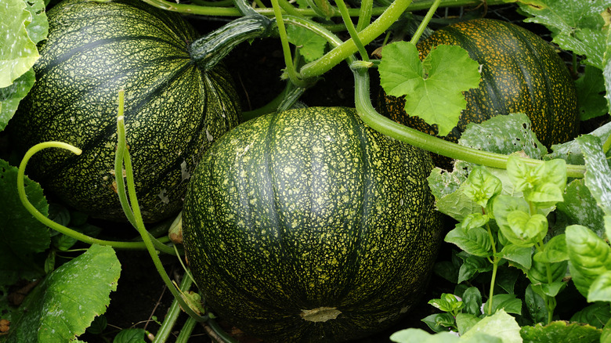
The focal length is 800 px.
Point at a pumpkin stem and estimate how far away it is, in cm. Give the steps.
Pixel: (228, 40)
Opposite edges: (192, 59), (269, 19)
Size in pixels = sqrt((269 - 192)**2 + (59 - 19)**2) = 87 px
Physical size ~ 9.9 cm
Depth = focal length * physical size / size in pixels = 800 * 9.9 / 87 = 91.0 cm
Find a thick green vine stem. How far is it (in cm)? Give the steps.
Pixel: (428, 139)
Opposite edges: (356, 104), (583, 176)
Size in pixels = sqrt((583 - 356)**2 + (176 - 104)**2) = 238 px
Physical size ~ 23.4 cm
Depth = focal length * physical size / size in pixels = 800 * 23.4 / 238 = 78.7 cm
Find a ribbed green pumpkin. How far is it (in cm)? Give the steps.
Pixel: (309, 227)
Opposite edges: (182, 222), (439, 227)
Size in pixels = sqrt((439 - 182)**2 + (227 - 222)**2) = 257 px
Physical size ~ 25.7 cm
Depth = focal length * physical size / size in pixels = 800 * 25.7 / 257 = 80.0 cm
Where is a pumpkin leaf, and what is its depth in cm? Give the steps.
Pixel: (429, 81)
Opposite edges: (381, 59), (466, 101)
Size in pixels = sqrt((466 - 381)**2 + (101 - 59)**2) = 95 px
Physical size ~ 8.9 cm
Depth = focal length * physical size / size in pixels = 800 * 8.9 / 95 = 74.9 cm
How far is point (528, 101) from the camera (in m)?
0.882
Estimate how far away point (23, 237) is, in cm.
92.4
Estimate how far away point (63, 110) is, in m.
0.858
